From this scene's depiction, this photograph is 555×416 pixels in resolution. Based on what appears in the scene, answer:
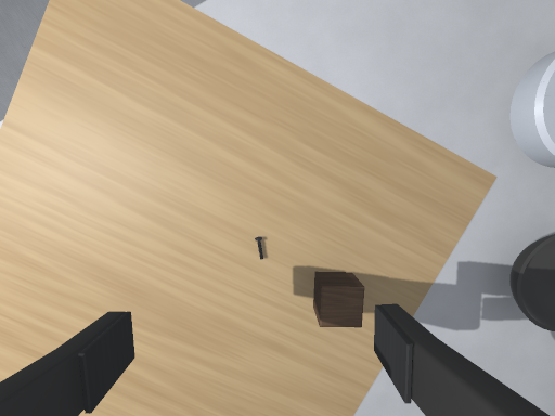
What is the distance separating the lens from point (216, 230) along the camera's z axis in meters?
0.199

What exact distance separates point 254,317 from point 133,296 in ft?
0.325

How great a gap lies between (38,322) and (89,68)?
204 mm

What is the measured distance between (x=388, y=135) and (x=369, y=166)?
0.089ft

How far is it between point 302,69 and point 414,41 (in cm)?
8.6

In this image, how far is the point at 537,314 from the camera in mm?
199

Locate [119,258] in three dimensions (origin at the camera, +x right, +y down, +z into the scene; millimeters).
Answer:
(-125, 40, 199)

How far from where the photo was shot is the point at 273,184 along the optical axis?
0.195 meters

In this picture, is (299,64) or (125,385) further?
(125,385)

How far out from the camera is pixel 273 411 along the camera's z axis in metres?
0.219

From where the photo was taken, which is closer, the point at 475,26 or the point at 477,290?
the point at 475,26

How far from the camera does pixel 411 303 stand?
210 millimetres

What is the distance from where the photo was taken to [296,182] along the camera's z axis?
19.6 centimetres

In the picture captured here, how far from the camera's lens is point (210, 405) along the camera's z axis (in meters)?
0.217

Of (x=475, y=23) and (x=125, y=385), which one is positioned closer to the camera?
(x=475, y=23)

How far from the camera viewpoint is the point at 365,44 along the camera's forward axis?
18.6 cm

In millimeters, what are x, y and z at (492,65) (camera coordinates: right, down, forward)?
(163, -108, 190)
